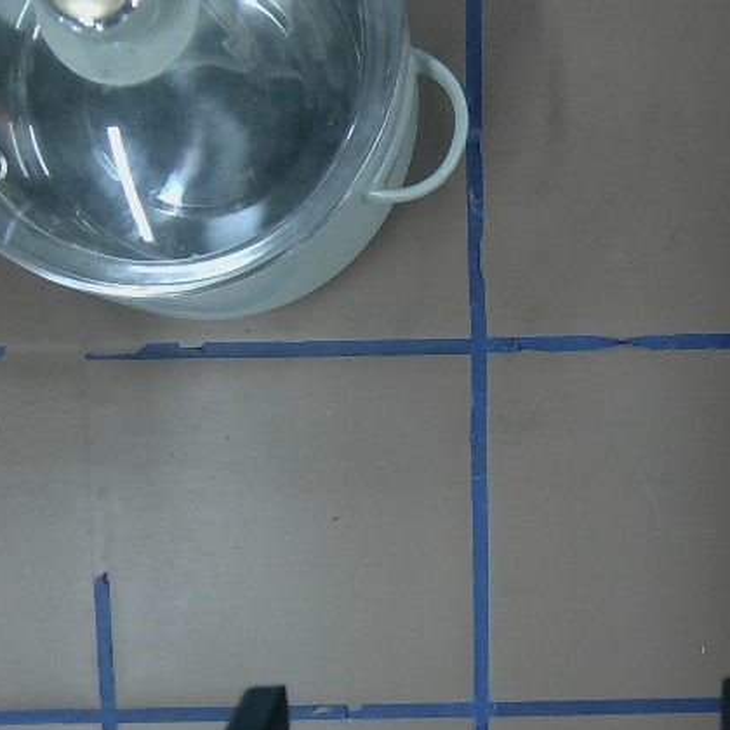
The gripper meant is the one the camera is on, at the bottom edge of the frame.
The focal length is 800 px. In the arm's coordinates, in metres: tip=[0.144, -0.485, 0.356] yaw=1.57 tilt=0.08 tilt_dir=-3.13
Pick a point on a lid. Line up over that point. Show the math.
Lid: pixel (138, 148)
Going straight down, the gripper lands at: (464, 500)
Error right in the picture ≈ -0.170 m
Error up in the picture ≈ 0.200 m
Picture right, in the arm's axes = (cos(yaw), sin(yaw)) = (cos(1.57), sin(1.57)) = (0.001, 1.000)
Picture up, in the arm's axes = (-sin(yaw), cos(yaw)) = (-1.000, 0.001)
Move = error right · picture right + error up · picture up = -0.170 · (0.001, 1.000) + 0.200 · (-1.000, 0.001) = (-0.200, -0.170) m
Goal = tip + move = (0.144, -0.485) + (-0.200, -0.170) = (-0.056, -0.655) m
Distance to move = √((-0.200)² + (-0.170)²) = 0.262 m
Lined up before moving (within 0.02 m)? 0.262 ≥ 0.02, so no
